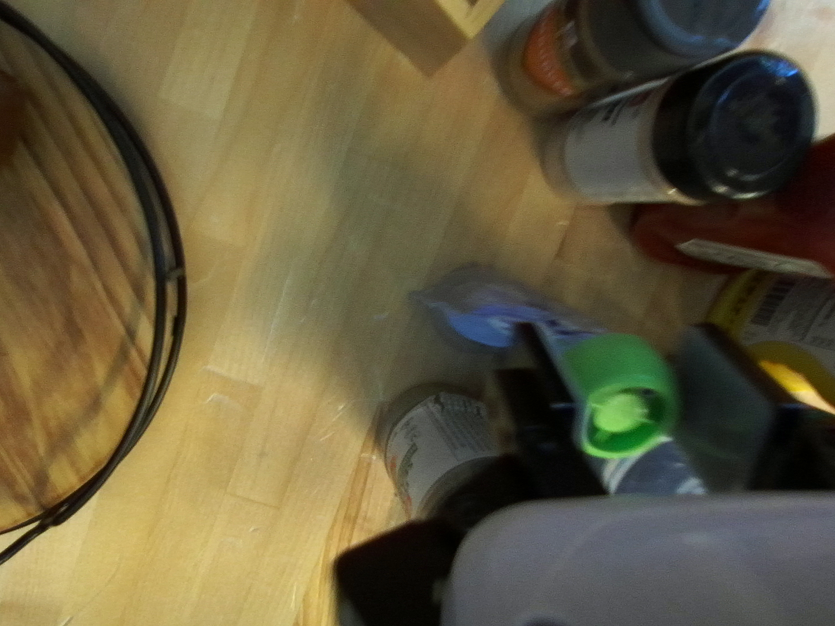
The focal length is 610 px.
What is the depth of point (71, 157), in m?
0.238
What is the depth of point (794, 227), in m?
0.197
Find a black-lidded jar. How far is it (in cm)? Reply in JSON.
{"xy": [696, 139], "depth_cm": 18.6}
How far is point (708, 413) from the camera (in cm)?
14.2
